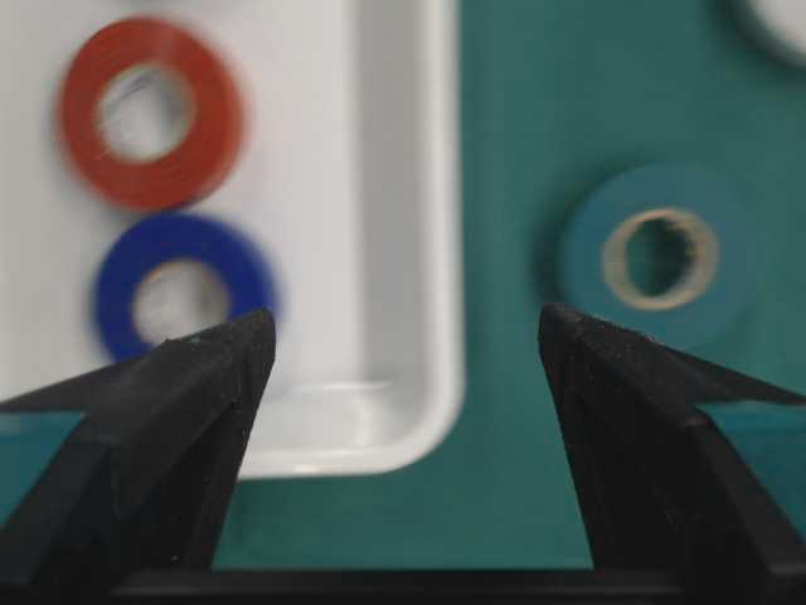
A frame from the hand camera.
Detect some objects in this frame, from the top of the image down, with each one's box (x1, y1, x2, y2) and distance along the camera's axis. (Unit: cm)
white plastic tray: [0, 0, 463, 478], 32.7 cm
red tape roll: [60, 18, 243, 210], 31.1 cm
blue tape roll: [560, 164, 753, 349], 29.8 cm
blue tape roll: [94, 213, 277, 360], 31.6 cm

